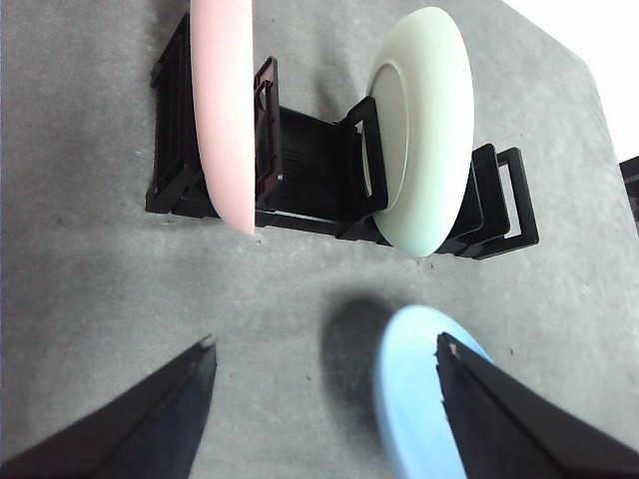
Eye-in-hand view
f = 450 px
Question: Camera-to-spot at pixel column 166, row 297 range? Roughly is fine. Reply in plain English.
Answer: About 13 inches from the camera.

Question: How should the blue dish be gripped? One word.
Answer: Gently

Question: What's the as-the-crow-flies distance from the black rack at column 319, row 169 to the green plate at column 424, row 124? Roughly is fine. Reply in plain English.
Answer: Best guess: 6 inches.

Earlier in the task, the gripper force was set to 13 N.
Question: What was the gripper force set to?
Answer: The gripper force was set to 13 N.

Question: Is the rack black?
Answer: Yes, it's black.

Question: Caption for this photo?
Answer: Gripper with pastel dishes and rack

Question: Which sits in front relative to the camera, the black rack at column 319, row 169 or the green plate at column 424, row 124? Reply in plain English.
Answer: Should be the green plate.

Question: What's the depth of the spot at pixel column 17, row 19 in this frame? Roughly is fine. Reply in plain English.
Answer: Maybe 12 inches.

